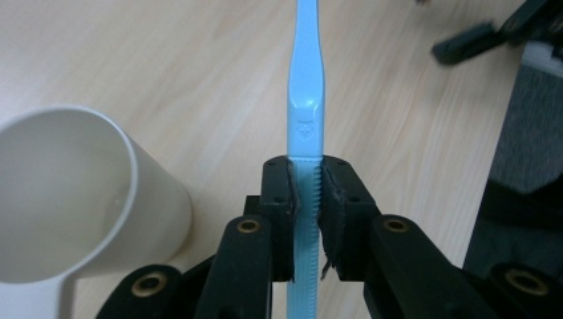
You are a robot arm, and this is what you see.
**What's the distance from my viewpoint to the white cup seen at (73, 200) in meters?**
0.18 m.

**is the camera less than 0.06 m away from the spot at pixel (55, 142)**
No.

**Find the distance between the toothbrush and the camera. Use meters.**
Somewhere near 0.08 m.

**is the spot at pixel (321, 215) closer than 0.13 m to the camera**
Yes.

